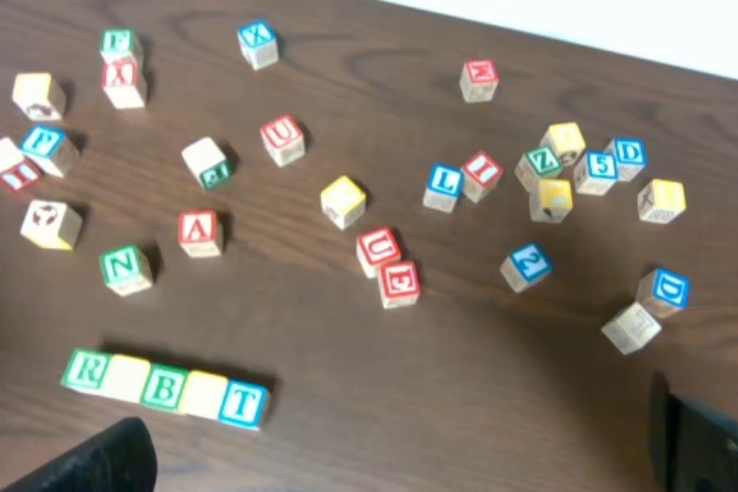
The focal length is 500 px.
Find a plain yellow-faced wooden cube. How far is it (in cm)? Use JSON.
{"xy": [204, 390], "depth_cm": 37.3}
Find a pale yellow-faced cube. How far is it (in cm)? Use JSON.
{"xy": [38, 93], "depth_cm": 46.2}
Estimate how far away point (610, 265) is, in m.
0.476
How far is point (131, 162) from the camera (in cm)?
47.7
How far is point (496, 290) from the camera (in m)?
0.457
